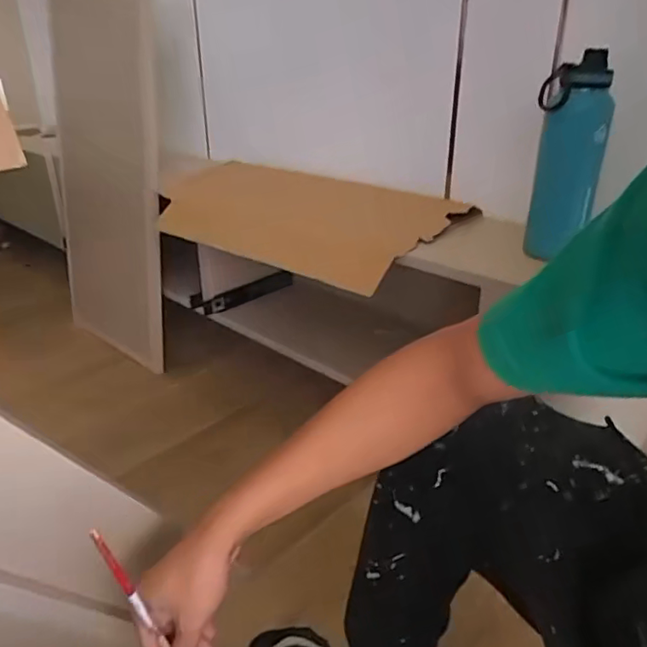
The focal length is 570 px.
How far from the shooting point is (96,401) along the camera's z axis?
1270 mm

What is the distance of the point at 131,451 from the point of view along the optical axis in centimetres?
127.0

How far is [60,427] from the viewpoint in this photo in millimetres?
1203

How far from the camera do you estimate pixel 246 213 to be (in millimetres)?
1185

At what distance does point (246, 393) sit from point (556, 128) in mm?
903

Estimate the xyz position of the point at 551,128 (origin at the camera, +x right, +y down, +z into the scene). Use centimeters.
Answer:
(31.6, -27.1, 79.0)

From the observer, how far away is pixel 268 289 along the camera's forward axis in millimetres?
1453

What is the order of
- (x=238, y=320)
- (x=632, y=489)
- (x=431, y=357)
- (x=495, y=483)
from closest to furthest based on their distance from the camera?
(x=431, y=357), (x=632, y=489), (x=495, y=483), (x=238, y=320)

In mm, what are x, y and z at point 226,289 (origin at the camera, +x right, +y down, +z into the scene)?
(-236, -82, 1392)

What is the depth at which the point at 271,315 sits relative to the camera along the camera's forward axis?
1379 millimetres

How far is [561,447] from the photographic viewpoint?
0.596 metres

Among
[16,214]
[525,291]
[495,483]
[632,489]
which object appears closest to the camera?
[525,291]

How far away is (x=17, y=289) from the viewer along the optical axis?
1979mm

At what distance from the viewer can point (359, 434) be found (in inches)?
18.73

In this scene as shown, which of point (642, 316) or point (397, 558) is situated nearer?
point (642, 316)

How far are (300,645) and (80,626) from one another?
1.099 feet

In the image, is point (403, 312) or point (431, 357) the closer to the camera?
point (431, 357)

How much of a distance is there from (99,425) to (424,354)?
98.8cm

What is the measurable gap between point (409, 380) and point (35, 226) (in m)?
1.633

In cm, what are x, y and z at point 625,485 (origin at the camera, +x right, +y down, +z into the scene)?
(29.8, 16.0, 56.2)

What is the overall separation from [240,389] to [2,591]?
93.0 centimetres

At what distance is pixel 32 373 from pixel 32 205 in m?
0.513

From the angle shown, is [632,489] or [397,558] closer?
[632,489]
